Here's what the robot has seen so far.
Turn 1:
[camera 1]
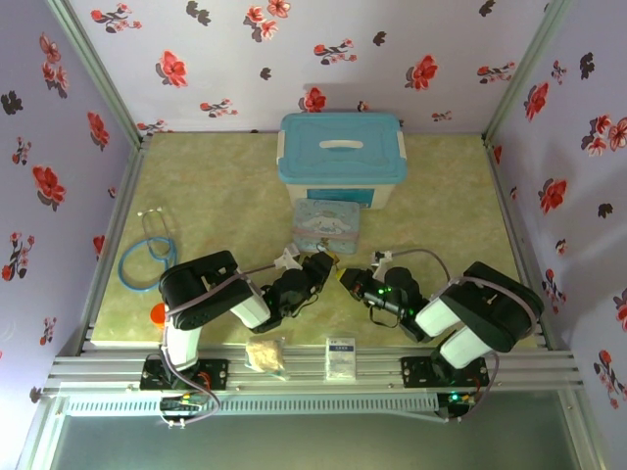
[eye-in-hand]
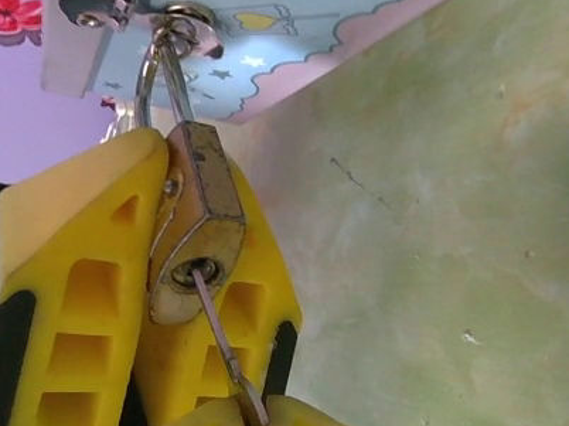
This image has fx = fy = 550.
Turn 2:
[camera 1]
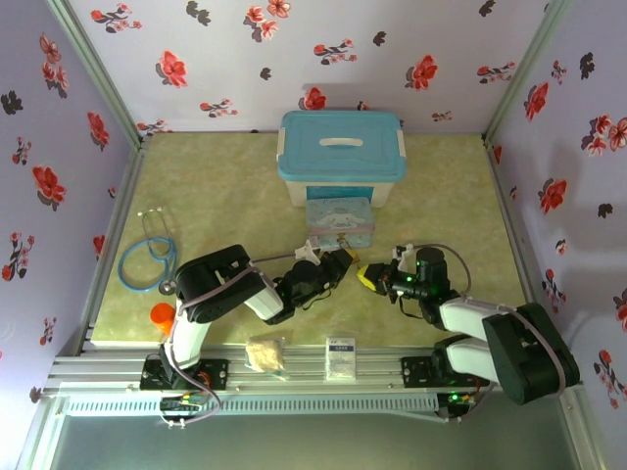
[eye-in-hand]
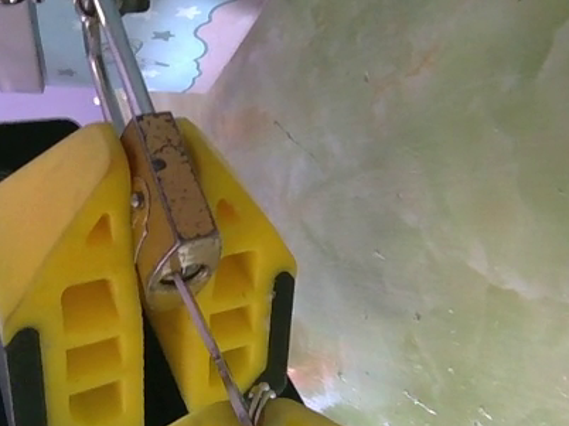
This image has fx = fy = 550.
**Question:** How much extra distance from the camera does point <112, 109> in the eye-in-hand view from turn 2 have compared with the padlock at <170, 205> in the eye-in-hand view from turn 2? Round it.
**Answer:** 3 centimetres

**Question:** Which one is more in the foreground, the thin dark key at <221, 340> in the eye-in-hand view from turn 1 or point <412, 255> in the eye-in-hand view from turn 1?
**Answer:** The thin dark key at <221, 340> in the eye-in-hand view from turn 1

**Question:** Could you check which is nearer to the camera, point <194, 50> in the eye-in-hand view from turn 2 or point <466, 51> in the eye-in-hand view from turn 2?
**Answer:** Point <466, 51> in the eye-in-hand view from turn 2

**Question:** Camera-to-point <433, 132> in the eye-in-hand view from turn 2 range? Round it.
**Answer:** 14 centimetres

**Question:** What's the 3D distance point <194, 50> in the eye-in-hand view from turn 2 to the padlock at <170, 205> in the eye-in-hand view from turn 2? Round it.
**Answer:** 9 centimetres

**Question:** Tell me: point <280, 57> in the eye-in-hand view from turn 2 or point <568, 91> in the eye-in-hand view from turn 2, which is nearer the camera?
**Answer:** Point <568, 91> in the eye-in-hand view from turn 2

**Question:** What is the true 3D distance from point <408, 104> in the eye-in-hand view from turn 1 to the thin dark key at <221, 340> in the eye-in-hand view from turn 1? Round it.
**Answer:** 9 centimetres

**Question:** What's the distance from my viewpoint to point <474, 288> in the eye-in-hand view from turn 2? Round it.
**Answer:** 14 centimetres

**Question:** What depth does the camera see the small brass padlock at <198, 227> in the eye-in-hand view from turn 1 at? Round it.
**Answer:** 9 centimetres

